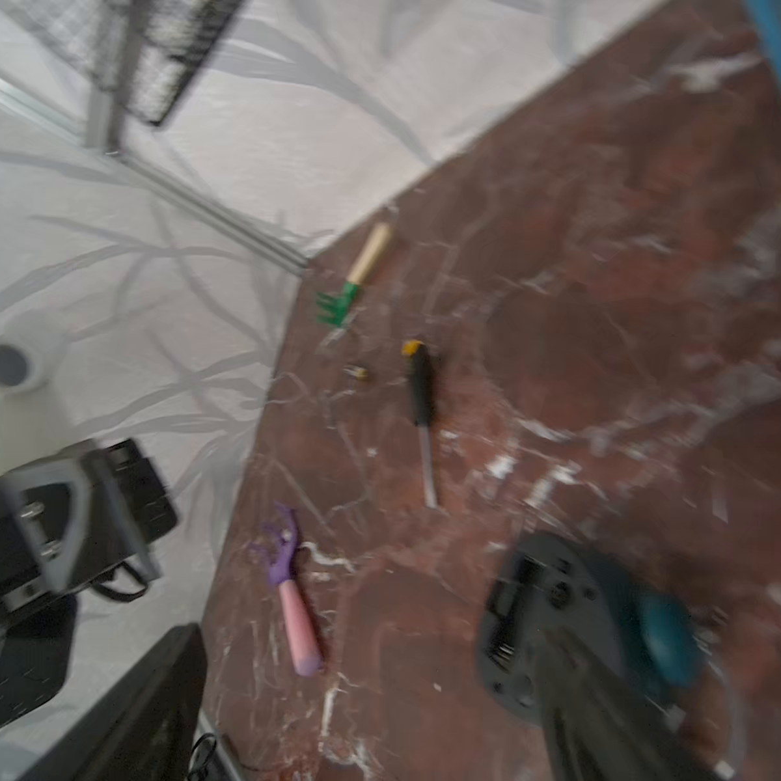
Q1. Reading the scene left to right like a line of text, which comes first, the screwdriver at <419, 398> or the alarm at <565, 603>?
A1. The screwdriver

Q2. Drawing a vertical divider line midway between the alarm at <565, 603> and the screwdriver at <419, 398>, which side of it is the alarm at <565, 603> on, right or left?
A2. Right

Q3. Counting pixel rows from the top of the image, which of the alarm at <565, 603> or the screwdriver at <419, 398> has the higher row index?
A3. The alarm

Q4. If this photo were turned upside down, which would then appear higher in it: the alarm at <565, 603> or the screwdriver at <419, 398>?
A4. The alarm

